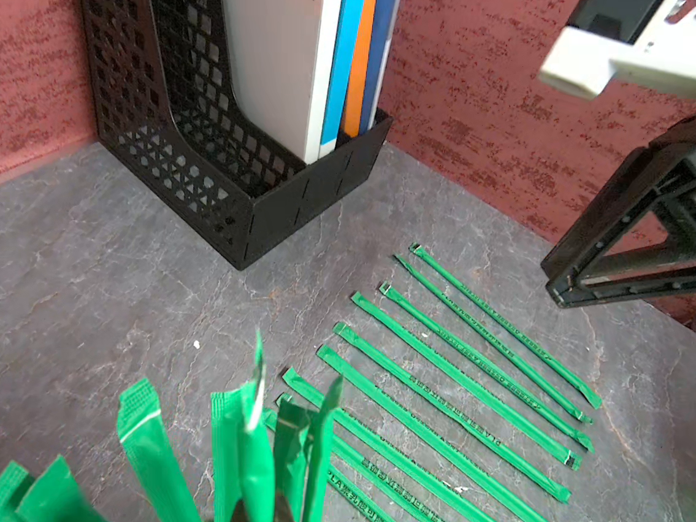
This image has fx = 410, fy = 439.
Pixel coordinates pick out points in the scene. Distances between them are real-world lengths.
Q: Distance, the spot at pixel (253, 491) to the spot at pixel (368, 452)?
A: 11.5 inches.
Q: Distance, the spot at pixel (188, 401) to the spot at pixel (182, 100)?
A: 13.8 inches.
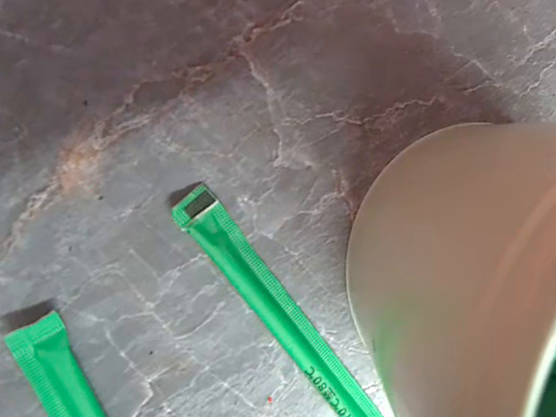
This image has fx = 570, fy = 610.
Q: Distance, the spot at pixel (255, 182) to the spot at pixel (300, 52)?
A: 1.8 inches.
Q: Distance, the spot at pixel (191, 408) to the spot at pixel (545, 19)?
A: 7.5 inches.
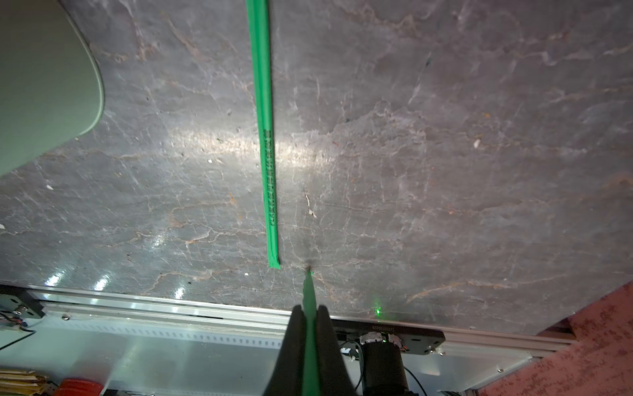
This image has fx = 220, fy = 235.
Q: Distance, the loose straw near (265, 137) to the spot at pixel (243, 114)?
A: 0.8 inches.
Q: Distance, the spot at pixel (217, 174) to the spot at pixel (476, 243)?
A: 10.2 inches.
